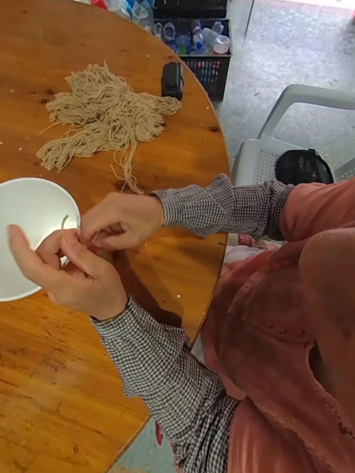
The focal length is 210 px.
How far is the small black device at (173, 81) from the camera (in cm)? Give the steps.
Edges: (174, 61), (171, 97)
Actual size ≈ 8.8 cm
Size in the image = √((174 - 171)² + (97 - 61)²) = 36 px
Depth = focal length · actual size / size in the image = 210 · 8.8 / 36 = 51.3 cm
